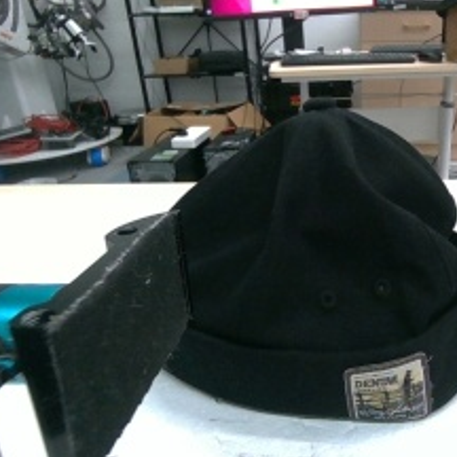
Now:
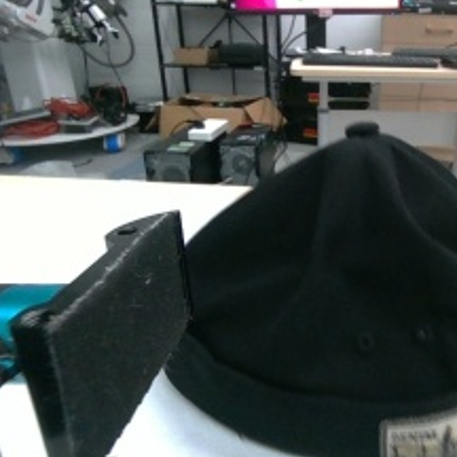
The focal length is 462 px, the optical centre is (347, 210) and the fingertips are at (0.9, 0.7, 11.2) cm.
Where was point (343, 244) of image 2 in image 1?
[301, 208]
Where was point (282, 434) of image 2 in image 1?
[254, 392]
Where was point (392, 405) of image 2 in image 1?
[354, 354]
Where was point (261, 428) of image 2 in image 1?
[233, 388]
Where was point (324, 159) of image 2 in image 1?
[283, 134]
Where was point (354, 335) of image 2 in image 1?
[316, 293]
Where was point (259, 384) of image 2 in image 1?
[228, 344]
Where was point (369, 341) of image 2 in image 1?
[331, 298]
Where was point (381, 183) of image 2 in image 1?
[336, 150]
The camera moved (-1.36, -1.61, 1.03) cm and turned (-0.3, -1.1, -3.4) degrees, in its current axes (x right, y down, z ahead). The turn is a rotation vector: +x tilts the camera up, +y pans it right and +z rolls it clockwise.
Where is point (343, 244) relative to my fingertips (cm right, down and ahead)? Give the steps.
Match in image 1: (301, 208)
Lens distortion: small
Corrected for the turn = (301, 208) rotated by (0.3, 1.1, 3.4) degrees = (310, 203)
Disparity in y = 203 − 244 = -41 px
Pixels from centre = 203 − 210 = -7 px
Depth = (focal length × move down − pixels from centre × move ahead) / disparity = (462 × (-1.61) − (-7) × 1.03) / (-41) = (-743.82 − (-7.21)) / (-41) = -736.61 / (-41) = 18.0 cm
Right of the camera = (x − centre x) × depth / focal length = (343 − 347) × 18.0 / 462 = -0.2 cm
Down from the camera = (y − centre y) × depth / focal length = (244 − 210) × 18.0 / 462 = 1.3 cm
From the fingertips = (right, down, depth) − fingertips = (-0.2, 1.3, 18.0) − (0.9, 0.7, 11.2) = (-1.1, 0.6, 6.8) cm
Between the fingers? no
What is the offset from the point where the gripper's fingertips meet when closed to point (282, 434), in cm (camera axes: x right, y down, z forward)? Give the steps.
Match in image 1: (254, 392)
Lens distortion: small
Corrected for the turn = (254, 392) rotated by (0.3, 1.1, 3.4) degrees = (253, 383)
Disparity in y = 383 − 434 = -51 px
Pixels from centre = 383 − 210 = 173 px
Depth = (focal length × move down − pixels from centre × move ahead) / disparity = (462 × (-1.61) − 173 × 1.03) / (-51) = (-743.82 − 178.19) / (-51) = -922.01 / (-51) = 18.1 cm
Right of the camera = (x − centre x) × depth / focal length = (282 − 347) × 18.1 / 462 = -2.5 cm
Down from the camera = (y − centre y) × depth / focal length = (434 − 210) × 18.1 / 462 = 8.8 cm
From the fingertips = (right, down, depth) − fingertips = (-2.5, 8.8, 18.1) − (0.9, 0.7, 11.2) = (-3.4, 8.1, 6.9) cm
Between the fingers? no
